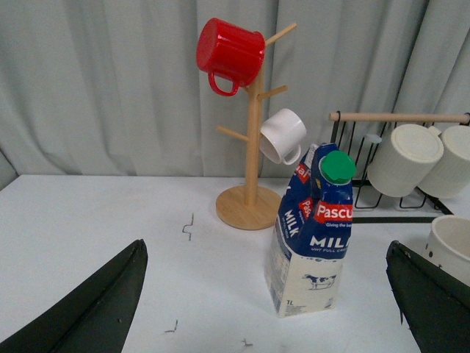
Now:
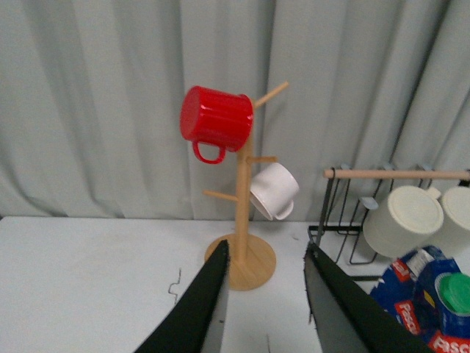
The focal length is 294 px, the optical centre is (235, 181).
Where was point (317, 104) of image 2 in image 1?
[323, 50]
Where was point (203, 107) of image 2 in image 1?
[219, 36]
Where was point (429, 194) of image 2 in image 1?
[430, 131]
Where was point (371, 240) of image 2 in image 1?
[376, 180]
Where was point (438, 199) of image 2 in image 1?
[438, 135]
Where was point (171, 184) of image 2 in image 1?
[183, 137]
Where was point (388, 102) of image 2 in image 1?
[390, 47]
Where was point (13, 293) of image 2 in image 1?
[36, 233]
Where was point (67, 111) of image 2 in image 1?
[86, 60]
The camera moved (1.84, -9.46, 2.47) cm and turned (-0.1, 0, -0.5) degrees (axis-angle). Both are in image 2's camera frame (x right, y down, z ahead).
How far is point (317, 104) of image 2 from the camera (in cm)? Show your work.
In image 1: (323, 50)
Lens distortion: small
Without the rotation = (323, 50) rotated by (0.1, 0, 0.5) degrees = (324, 50)
Parallax in y = 50 - 104 = -54 px
Pixels from centre = 50 - 181 = -131 px
Depth = (focal length * move down - pixels from centre * move ahead) / parallax = (294 * (-9.46) - (-131) * 2.47) / (-54) = (-2781.24 - (-323.57)) / (-54) = -2457.67 / (-54) = 45.5 cm
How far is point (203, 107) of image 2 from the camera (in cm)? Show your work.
In image 1: (219, 36)
Lens distortion: small
Without the rotation = (219, 36) rotated by (0.1, 0, 0.5) degrees = (220, 35)
Parallax in y = 35 - 107 = -72 px
Pixels from centre = 35 - 181 = -146 px
Depth = (focal length * move down - pixels from centre * move ahead) / parallax = (294 * (-9.46) - (-146) * 2.47) / (-72) = (-2781.24 - (-360.62)) / (-72) = -2420.62 / (-72) = 33.6 cm
